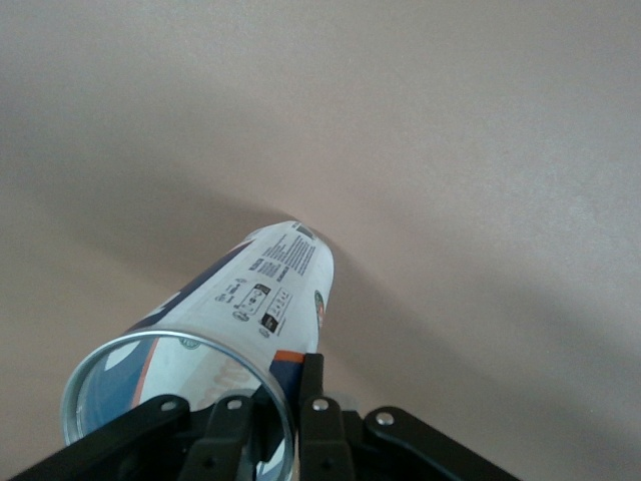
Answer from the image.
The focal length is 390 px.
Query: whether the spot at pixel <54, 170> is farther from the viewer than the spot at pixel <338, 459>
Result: yes
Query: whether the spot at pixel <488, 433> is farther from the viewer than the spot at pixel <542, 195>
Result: yes
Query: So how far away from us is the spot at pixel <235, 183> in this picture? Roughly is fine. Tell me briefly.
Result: It's roughly 31 centimeters from the lens.
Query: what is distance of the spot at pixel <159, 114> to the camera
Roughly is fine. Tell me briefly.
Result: I'd estimate 30 centimeters.
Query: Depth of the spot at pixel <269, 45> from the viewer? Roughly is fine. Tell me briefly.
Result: 29 centimeters or so.
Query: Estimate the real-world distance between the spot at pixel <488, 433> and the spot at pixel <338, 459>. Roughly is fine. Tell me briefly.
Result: roughly 32 centimeters
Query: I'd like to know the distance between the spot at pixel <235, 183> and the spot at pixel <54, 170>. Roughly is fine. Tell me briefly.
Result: roughly 16 centimeters
